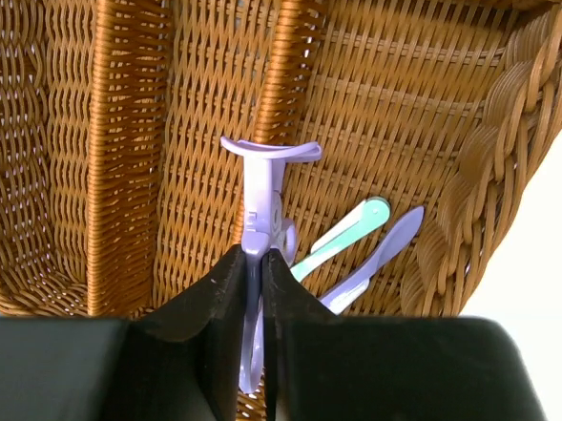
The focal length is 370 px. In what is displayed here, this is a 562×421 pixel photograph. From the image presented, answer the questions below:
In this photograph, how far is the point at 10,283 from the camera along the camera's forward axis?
0.889ft

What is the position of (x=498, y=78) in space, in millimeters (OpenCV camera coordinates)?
(97, -58, 167)

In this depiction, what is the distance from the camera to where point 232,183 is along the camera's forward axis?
0.233 meters

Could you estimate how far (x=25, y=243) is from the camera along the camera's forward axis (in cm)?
27.6

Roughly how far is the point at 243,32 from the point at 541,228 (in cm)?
18.7

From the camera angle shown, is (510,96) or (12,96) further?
(12,96)

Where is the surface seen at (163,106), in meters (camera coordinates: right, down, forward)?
(-0.072, -0.064, 0.226)

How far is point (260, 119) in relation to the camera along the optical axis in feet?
0.520

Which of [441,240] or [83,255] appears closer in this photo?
[441,240]

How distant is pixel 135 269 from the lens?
26.1 centimetres

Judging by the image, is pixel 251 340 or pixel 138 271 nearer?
pixel 251 340

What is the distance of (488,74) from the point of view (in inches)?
6.85

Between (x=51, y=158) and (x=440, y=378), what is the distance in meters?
0.305

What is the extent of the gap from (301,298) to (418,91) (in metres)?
0.137

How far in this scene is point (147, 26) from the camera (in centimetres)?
19.0

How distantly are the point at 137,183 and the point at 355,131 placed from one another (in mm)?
135

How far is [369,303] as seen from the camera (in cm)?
23.1

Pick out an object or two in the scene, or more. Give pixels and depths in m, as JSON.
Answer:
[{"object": "purple eyelash curler", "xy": [264, 196], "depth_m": 0.128}, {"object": "lilac stick", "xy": [386, 248], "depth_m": 0.209}, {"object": "mint-green stick", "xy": [343, 239], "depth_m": 0.212}]
